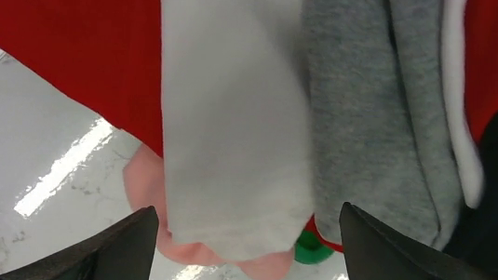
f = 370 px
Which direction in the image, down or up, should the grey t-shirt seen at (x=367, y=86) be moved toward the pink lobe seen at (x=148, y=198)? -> down
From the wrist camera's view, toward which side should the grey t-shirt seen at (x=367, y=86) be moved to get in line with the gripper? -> left
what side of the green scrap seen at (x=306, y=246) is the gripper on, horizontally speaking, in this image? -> left
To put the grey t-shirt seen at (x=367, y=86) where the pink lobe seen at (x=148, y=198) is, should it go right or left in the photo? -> left
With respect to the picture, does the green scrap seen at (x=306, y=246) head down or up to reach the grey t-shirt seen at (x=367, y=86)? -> up
